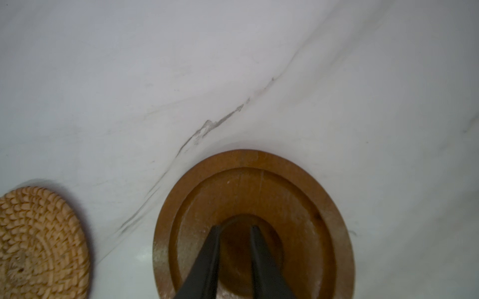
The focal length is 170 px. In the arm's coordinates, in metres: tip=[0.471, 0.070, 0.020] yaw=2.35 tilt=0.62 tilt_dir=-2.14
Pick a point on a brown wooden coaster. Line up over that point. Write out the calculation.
Brown wooden coaster: pixel (254, 191)
Going straight down, the gripper lands at: (235, 238)
Offset right in the image ≈ 0.011 m
Offset up in the image ≈ 0.026 m
Image right, in the arm's axes = (cos(yaw), sin(yaw)) = (cos(2.35), sin(2.35)) = (-0.703, 0.711)
Image up, in the arm's axes = (-sin(yaw), cos(yaw)) = (-0.711, -0.703)
Move = offset right × image right + offset up × image up = 0.011 × (-0.703, 0.711) + 0.026 × (-0.711, -0.703) = (-0.026, -0.010) m
Goal = tip + move = (0.471, 0.070) + (-0.026, -0.010) = (0.445, 0.060) m
Distance to move = √((-0.026)² + (-0.010)²) = 0.028 m
Lined up already (within 0.02 m)? 0.028 ≥ 0.02, so no
